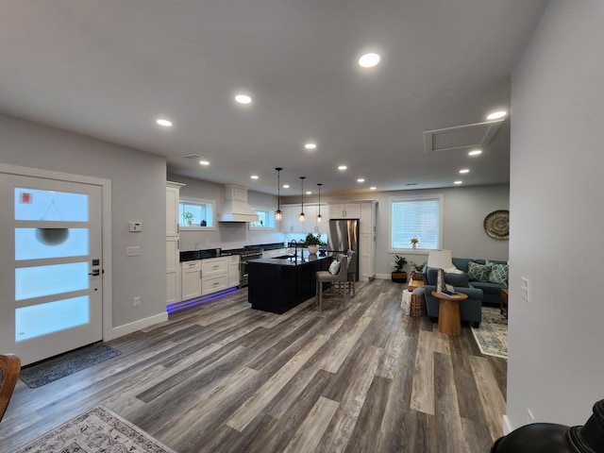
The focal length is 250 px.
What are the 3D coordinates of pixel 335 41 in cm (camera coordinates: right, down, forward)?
(20, -111, 149)

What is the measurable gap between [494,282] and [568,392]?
4746mm

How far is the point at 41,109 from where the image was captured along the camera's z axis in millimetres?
2383

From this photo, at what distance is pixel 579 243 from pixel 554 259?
247 millimetres

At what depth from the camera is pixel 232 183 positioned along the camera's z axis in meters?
6.21

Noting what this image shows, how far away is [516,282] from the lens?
1664 millimetres

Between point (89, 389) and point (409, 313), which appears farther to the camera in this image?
point (409, 313)

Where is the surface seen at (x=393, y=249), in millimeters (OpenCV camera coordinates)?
(2674, 679, 7277)

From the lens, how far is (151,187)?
3812 millimetres

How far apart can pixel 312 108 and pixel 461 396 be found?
2973 millimetres

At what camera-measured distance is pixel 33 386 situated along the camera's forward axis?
2.36 meters

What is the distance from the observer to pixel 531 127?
1433 mm

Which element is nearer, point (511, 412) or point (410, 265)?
point (511, 412)

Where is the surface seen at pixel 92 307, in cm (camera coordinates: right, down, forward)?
(-270, 104, 320)

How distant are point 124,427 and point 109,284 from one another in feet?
6.70

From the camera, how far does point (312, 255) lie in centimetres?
582

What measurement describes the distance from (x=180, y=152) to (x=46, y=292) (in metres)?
2.33

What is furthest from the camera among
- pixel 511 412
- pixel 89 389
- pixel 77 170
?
pixel 77 170

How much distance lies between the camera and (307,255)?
664 cm

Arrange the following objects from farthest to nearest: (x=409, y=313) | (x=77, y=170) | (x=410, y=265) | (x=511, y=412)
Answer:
(x=410, y=265) > (x=409, y=313) > (x=77, y=170) > (x=511, y=412)

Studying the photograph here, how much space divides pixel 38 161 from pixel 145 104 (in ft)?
5.36

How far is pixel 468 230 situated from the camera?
21.1ft

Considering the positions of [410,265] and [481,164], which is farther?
[410,265]
